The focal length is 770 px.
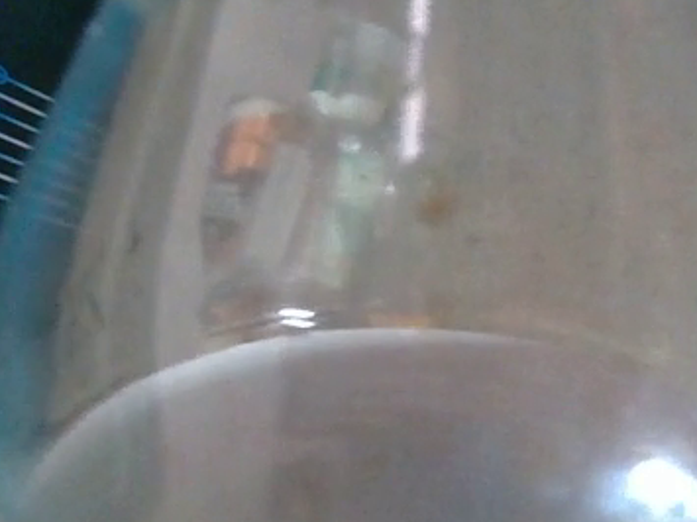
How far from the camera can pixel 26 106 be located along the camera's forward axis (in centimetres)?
73.1

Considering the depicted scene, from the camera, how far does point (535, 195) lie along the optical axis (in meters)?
0.22

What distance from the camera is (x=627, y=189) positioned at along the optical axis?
21.6cm

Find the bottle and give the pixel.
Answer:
(425, 491)

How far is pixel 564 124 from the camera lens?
0.753 ft

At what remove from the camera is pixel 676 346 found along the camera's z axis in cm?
19.1

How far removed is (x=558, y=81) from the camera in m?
0.23

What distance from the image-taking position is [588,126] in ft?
0.74
